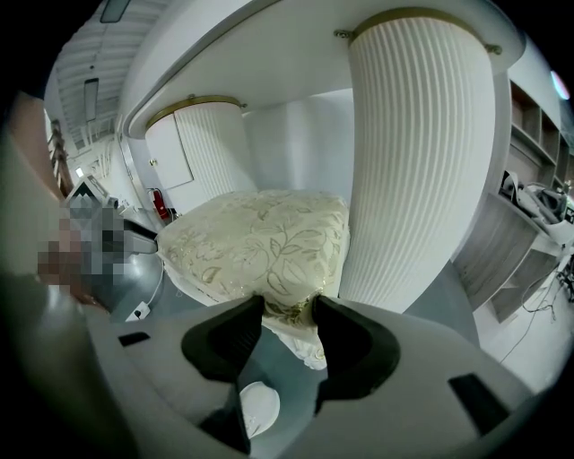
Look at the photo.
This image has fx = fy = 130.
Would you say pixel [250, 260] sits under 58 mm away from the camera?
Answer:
no
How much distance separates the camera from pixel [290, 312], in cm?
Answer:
Its depth is about 9.9 cm.
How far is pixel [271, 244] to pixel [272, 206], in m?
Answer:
I get 0.067 m.
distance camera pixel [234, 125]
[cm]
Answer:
Roughly 40.0 cm from the viewpoint.
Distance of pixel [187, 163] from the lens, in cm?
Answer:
The camera is 34.4 cm from pixel [187, 163].
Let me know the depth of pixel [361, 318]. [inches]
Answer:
Roughly 2.5 in from the viewpoint.
